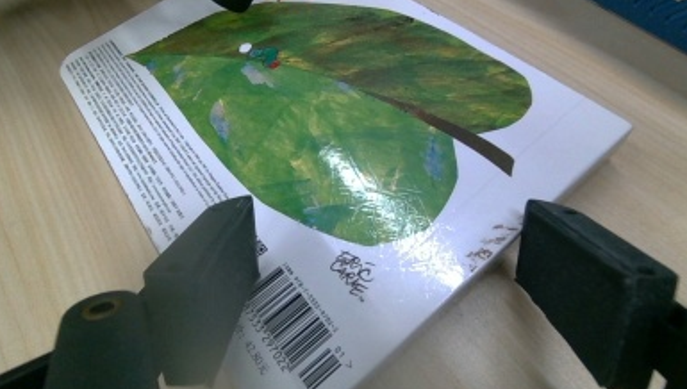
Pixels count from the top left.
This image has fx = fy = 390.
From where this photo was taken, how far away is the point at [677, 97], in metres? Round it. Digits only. 0.13
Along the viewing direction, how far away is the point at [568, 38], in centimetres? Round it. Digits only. 15
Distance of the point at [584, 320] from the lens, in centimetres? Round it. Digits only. 7
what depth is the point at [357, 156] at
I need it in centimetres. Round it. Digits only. 10
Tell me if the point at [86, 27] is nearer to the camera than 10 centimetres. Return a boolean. False
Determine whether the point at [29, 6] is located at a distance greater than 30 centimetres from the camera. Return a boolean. False
